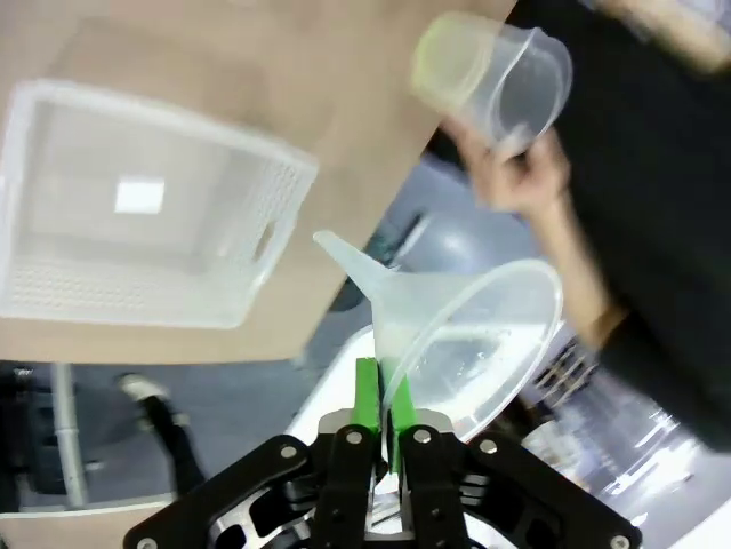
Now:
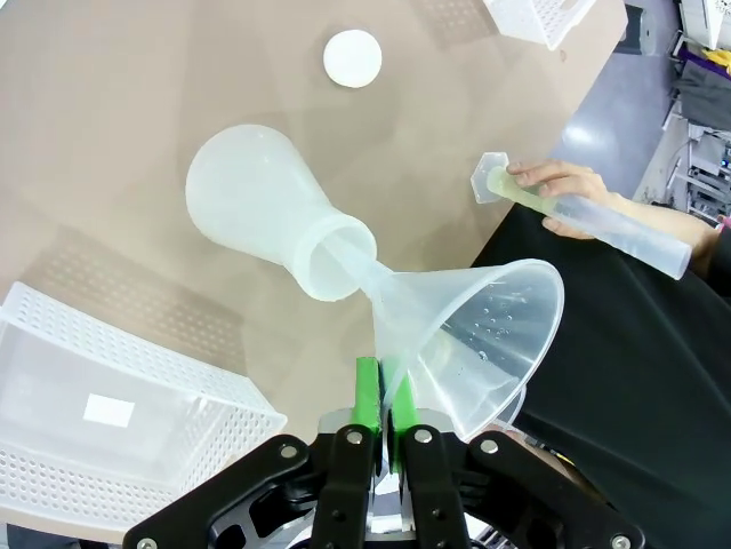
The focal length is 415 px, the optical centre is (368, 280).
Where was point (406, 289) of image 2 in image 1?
moved
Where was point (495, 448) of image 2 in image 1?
on the gripper
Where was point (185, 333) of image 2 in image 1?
[209, 100]
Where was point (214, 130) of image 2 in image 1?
out of view
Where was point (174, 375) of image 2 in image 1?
[197, 128]
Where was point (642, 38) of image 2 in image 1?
out of view
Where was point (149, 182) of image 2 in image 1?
out of view
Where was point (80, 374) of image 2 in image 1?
[108, 159]
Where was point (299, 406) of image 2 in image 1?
[333, 179]
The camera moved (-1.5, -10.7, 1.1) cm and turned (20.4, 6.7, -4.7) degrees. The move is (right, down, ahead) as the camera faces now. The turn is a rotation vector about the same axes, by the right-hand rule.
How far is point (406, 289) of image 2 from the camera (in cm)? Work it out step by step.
Match in image 1: it moved, so can't triangulate
Depth by eye ≈ 15.1 cm
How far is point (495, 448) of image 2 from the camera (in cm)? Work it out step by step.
Match in image 1: it moves with the camera, so can't triangulate
Depth by eye ≈ 9.7 cm
